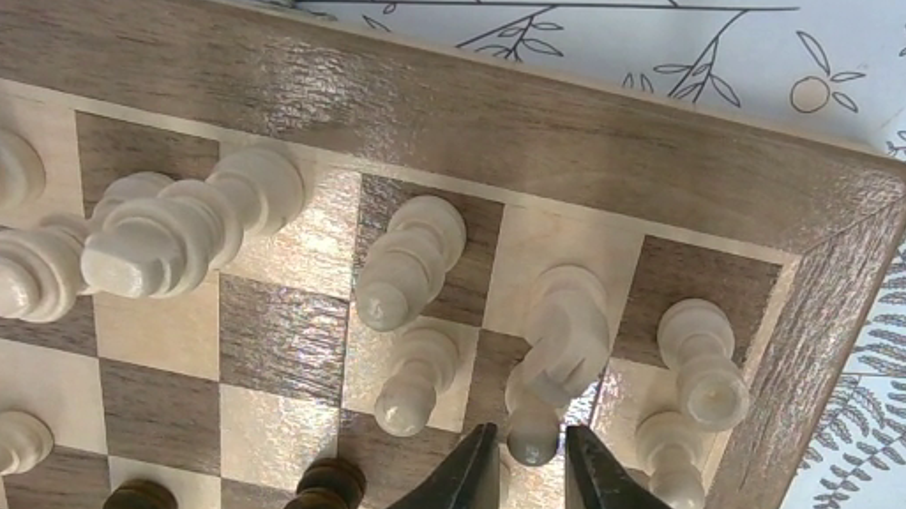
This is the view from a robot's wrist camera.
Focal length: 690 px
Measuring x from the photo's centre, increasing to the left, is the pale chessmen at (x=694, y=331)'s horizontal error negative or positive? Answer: negative
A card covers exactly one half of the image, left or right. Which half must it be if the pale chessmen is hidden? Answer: right
